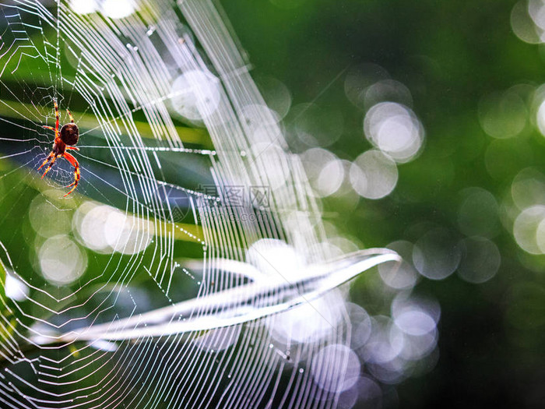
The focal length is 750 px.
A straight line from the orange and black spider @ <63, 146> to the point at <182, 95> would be 3.9 cm long.
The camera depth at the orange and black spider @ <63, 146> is 22.3 cm.
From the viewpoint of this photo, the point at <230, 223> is 20.9 cm away.
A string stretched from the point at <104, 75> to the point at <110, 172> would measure 2.7 cm.
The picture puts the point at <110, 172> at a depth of 20.0 cm.
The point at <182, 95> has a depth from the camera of 22.5 cm.
